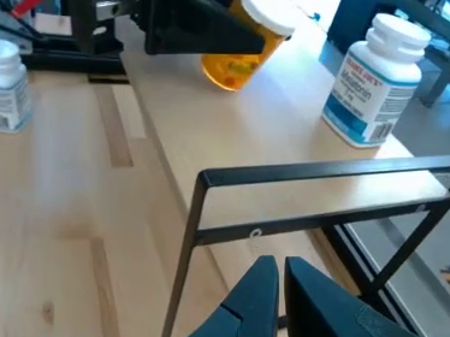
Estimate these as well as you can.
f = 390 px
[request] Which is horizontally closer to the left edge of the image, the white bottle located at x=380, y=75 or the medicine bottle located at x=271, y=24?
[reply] the medicine bottle
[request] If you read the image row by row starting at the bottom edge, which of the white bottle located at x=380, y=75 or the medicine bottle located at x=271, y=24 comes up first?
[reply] the white bottle
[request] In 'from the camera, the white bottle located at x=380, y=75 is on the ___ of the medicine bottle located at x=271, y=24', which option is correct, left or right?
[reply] right
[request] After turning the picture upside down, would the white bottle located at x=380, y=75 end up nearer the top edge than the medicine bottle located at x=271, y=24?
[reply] yes
